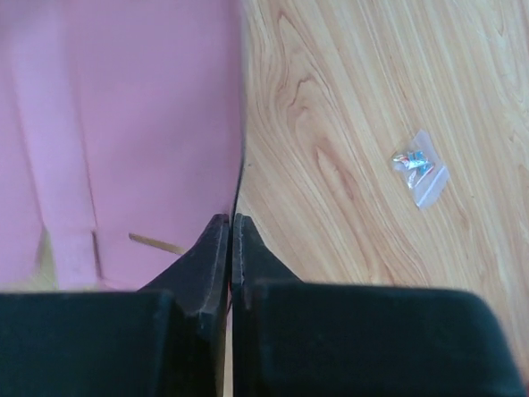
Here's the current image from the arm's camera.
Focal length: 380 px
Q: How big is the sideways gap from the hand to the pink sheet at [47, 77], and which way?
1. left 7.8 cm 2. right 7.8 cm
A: 1
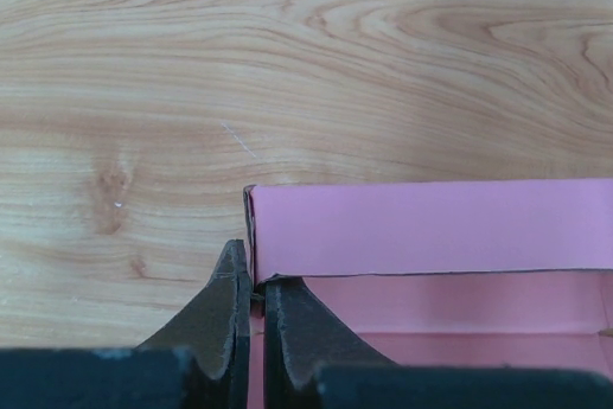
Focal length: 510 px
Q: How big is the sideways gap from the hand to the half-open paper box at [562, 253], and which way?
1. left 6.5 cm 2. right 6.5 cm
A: 2
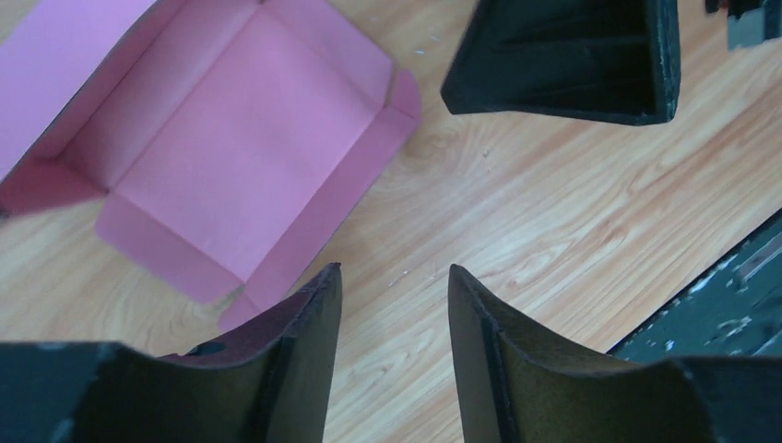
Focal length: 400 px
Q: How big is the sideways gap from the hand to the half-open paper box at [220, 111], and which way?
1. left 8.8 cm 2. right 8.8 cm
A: 1
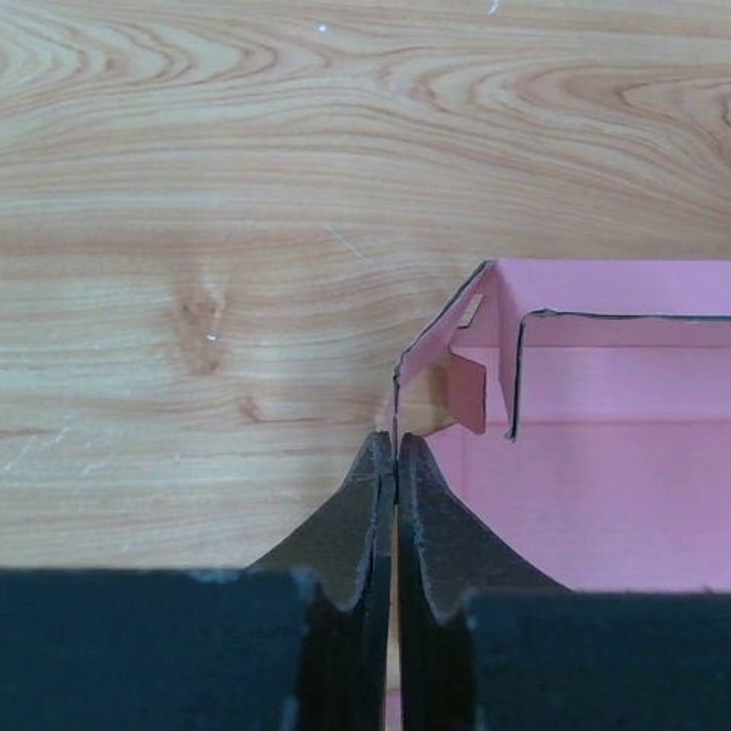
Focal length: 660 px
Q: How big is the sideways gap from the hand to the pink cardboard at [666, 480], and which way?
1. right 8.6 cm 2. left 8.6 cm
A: 1
